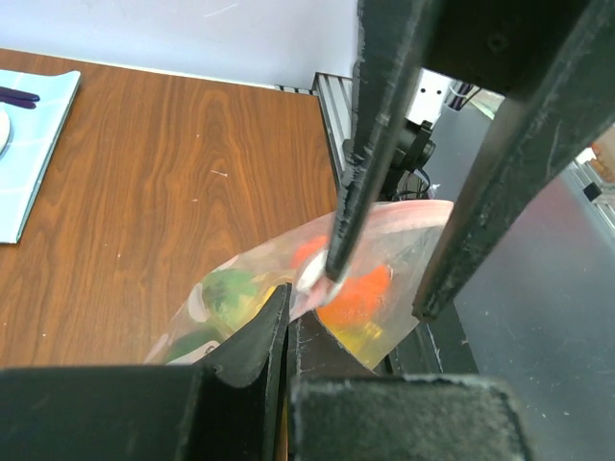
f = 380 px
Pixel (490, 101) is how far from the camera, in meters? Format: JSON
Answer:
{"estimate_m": 0.807}
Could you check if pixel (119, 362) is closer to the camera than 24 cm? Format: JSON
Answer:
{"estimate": false}
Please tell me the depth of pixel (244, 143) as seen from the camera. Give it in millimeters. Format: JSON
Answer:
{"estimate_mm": 585}
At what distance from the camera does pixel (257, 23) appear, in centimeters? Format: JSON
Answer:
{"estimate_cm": 65.0}
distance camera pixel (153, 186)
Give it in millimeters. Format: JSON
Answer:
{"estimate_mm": 493}
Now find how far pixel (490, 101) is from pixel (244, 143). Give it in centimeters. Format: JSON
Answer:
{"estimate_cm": 56.0}
